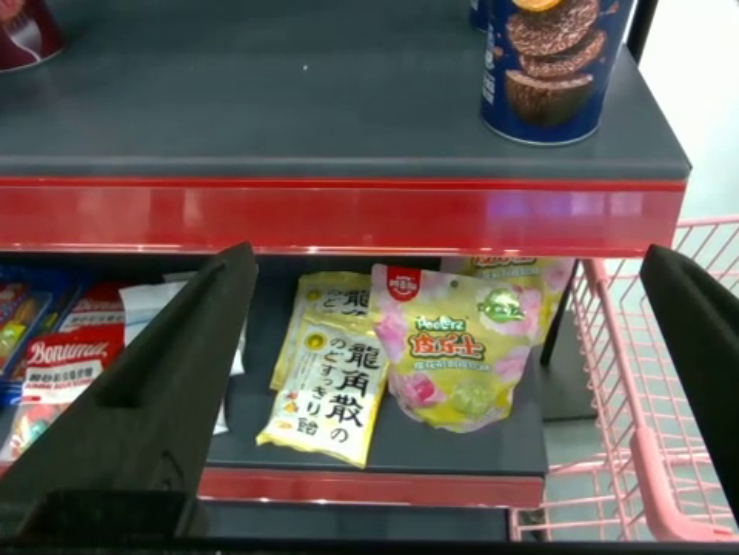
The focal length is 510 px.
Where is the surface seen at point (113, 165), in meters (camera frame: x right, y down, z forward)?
(-0.130, -0.057, 0.270)

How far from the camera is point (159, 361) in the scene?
9.0 centimetres

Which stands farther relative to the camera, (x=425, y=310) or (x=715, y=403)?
(x=425, y=310)

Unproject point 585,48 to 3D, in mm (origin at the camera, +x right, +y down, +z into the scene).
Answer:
(94, -100, 214)

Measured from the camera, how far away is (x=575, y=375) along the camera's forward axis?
112.2cm

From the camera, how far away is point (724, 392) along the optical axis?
9.0cm

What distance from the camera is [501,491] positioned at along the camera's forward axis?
55.5 cm

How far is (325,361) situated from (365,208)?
0.405 meters

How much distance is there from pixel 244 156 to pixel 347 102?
2.84 inches

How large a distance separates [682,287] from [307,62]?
0.968ft

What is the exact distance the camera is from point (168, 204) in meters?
0.267

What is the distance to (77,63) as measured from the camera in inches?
14.42

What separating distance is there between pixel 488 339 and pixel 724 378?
40.5 centimetres

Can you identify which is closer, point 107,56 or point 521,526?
point 107,56

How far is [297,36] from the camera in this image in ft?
1.216

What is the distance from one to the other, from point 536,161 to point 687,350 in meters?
0.156

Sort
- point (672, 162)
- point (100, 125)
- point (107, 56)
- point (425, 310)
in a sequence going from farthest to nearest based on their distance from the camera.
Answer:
1. point (425, 310)
2. point (107, 56)
3. point (100, 125)
4. point (672, 162)

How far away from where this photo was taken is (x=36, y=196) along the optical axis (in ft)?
0.904

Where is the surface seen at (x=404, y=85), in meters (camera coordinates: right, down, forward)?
(0.021, -0.115, 0.305)

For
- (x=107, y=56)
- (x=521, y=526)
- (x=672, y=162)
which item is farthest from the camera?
(x=521, y=526)

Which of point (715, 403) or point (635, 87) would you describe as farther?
point (635, 87)

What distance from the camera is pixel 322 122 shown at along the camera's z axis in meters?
0.282

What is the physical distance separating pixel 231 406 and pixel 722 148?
1.987 meters
